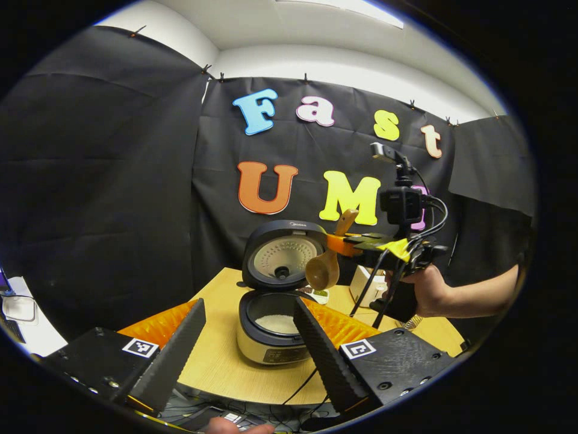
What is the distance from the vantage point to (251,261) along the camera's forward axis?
43.4 centimetres

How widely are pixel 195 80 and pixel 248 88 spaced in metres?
0.325

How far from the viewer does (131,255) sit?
23.78 inches

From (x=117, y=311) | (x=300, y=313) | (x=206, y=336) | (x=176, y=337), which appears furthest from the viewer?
(x=117, y=311)

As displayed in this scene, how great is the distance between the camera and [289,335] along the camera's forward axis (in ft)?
1.058

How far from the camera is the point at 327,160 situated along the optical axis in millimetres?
958

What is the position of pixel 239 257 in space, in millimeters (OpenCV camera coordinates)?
(-252, 243, 959)

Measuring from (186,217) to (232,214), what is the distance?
24.8cm

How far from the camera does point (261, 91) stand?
885 millimetres

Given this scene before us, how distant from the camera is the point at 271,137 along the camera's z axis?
0.935 metres

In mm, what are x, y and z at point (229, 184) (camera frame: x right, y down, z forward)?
(-299, -188, 933)

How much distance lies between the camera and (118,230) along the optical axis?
53.9 centimetres

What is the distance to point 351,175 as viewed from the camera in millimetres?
964

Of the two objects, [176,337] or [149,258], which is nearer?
[176,337]

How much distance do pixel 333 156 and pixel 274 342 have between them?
3.121ft

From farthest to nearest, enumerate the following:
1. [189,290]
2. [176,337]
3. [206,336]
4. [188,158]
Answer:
[189,290] → [188,158] → [206,336] → [176,337]

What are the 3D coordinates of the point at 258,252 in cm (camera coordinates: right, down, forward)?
(-6.8, 9.3, 42.7)

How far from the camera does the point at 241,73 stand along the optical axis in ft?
2.859

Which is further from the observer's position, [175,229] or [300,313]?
[175,229]

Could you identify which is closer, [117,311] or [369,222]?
[117,311]

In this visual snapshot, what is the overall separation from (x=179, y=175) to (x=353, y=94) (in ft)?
3.723

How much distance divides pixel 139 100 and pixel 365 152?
1.140m

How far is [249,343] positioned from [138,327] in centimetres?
32.3
